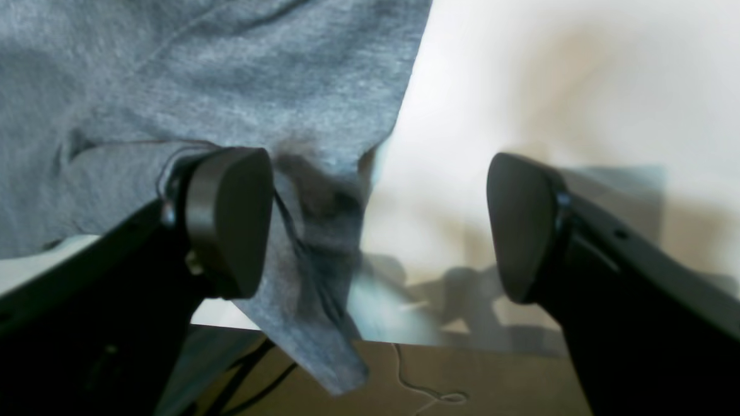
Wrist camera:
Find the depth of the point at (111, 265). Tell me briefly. Approximately 59 mm.
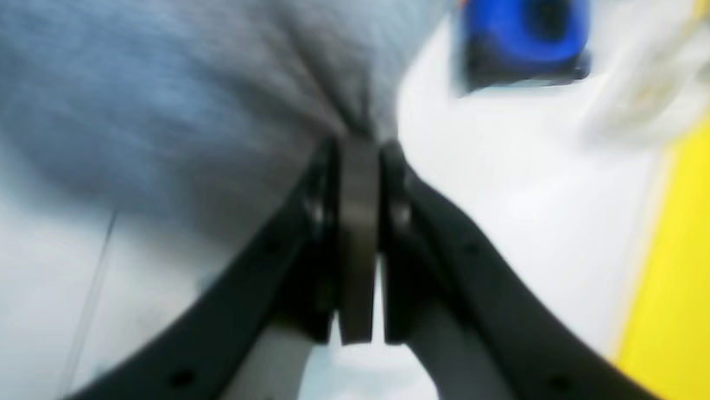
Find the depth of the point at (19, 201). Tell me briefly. Approximately 263 mm.
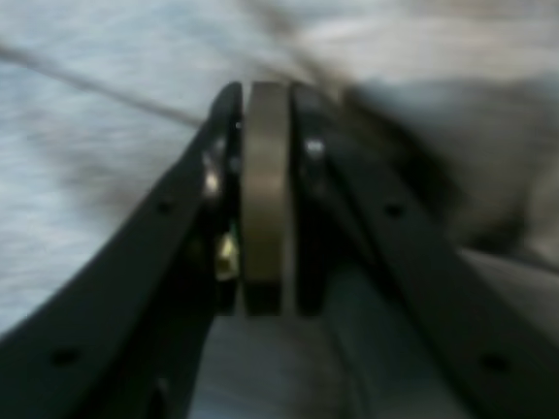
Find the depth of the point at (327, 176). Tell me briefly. Approximately 92 mm.
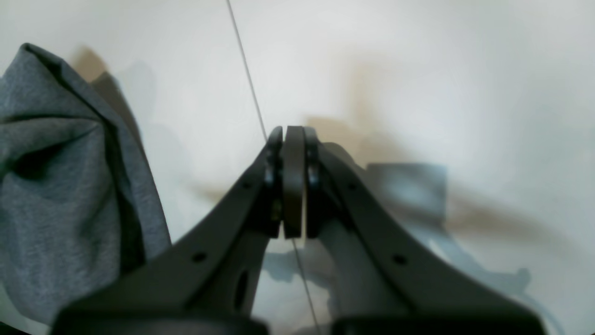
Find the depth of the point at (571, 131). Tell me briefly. Approximately 116 mm.
